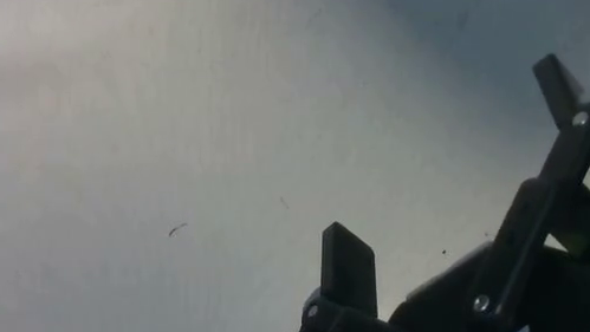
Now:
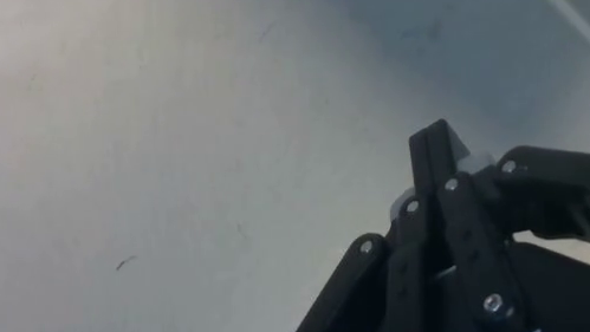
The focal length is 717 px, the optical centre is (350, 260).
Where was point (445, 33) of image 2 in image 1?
[471, 25]
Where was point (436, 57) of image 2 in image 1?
[464, 47]
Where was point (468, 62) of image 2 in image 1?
[493, 52]
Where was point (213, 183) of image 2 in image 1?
[258, 158]
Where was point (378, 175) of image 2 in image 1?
[408, 155]
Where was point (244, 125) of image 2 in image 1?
[288, 106]
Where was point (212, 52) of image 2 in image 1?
[263, 39]
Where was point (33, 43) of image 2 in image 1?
[107, 27]
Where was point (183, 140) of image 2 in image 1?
[234, 117]
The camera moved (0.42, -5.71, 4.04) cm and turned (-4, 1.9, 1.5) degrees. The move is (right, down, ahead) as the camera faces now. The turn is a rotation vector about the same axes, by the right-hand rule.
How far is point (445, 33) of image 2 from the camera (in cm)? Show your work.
Same point in image 1: (471, 25)
Lens distortion: small
Corrected for the turn = (471, 25) rotated by (4, -1.9, -1.5) degrees = (443, -33)
Parallax in y = -33 - 33 = -66 px
Pixels from centre = -33 - 260 = -293 px
Depth = (focal length * move down - pixels from centre * move ahead) / parallax = (717 * (-5.71) - (-293) * 4.04) / (-66) = (-4094.07 - (-1183.72)) / (-66) = -2910.35 / (-66) = 44.1 cm
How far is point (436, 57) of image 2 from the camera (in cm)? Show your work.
Same point in image 1: (464, 47)
Lens distortion: small
Corrected for the turn = (464, 47) rotated by (4, -1.9, -1.5) degrees = (436, -10)
Parallax in y = -10 - 57 = -67 px
Pixels from centre = -10 - 260 = -270 px
Depth = (focal length * move down - pixels from centre * move ahead) / parallax = (717 * (-5.71) - (-270) * 4.04) / (-67) = (-4094.07 - (-1090.8)) / (-67) = -3003.27 / (-67) = 44.8 cm
